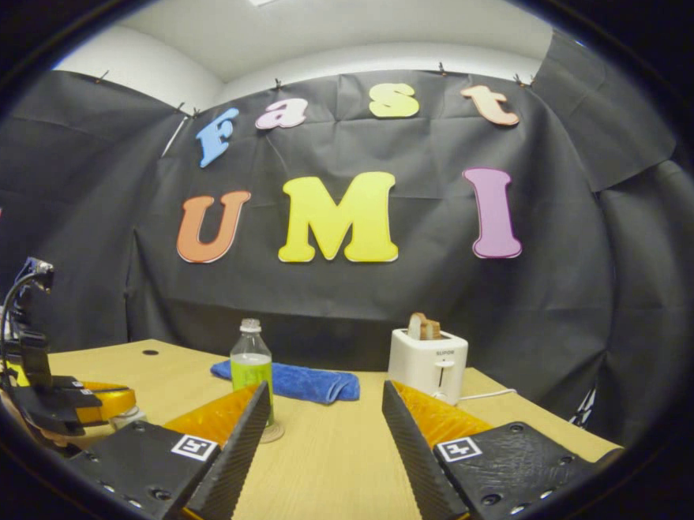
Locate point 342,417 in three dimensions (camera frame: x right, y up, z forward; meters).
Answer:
(-0.004, -0.324, 0.381)

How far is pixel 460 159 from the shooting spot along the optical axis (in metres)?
0.634

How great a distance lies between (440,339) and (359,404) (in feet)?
0.726

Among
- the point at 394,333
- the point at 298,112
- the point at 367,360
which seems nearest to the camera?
the point at 394,333

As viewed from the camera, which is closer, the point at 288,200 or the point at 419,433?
the point at 419,433

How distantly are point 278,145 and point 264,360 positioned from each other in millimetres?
818

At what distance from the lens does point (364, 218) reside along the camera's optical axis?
681 mm

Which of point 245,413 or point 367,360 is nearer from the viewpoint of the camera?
point 245,413

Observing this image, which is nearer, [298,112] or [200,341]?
[200,341]

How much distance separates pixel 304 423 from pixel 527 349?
1.888 feet

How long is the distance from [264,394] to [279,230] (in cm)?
66.3

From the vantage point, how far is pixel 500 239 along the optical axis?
0.549 meters

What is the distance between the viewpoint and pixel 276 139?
822 millimetres

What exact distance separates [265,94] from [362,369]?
133.3 centimetres

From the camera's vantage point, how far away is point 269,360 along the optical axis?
315 mm

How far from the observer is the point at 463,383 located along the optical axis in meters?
0.495

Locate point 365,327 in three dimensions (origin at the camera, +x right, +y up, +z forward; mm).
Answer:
(48, -197, 634)

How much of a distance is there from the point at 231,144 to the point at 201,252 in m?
0.536

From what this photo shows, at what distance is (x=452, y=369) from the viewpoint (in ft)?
1.240

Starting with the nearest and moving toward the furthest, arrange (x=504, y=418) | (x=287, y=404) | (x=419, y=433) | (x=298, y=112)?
(x=419, y=433), (x=504, y=418), (x=287, y=404), (x=298, y=112)

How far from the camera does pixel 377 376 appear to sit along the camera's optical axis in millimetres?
605

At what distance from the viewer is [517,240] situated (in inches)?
21.19

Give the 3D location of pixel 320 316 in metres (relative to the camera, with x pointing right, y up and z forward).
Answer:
(-0.068, -0.171, 0.658)
